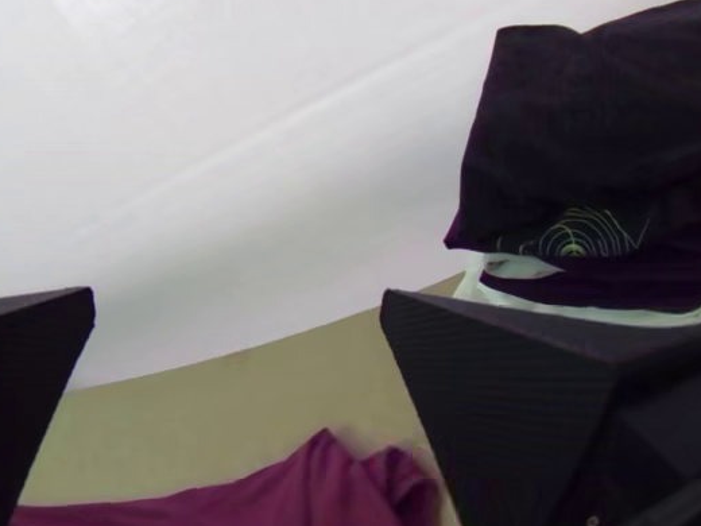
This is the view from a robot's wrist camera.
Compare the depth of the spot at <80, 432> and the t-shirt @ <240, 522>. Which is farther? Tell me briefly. The spot at <80, 432> is further away.
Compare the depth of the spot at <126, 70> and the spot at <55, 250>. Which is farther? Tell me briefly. The spot at <55, 250> is further away.
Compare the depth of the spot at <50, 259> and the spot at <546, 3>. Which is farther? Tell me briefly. The spot at <50, 259> is further away.
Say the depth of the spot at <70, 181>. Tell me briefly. 461mm from the camera.
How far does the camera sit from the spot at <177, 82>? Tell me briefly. The spot at <177, 82> sits about 406mm away.
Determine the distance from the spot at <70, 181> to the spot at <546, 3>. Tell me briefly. That's roughly 571mm.
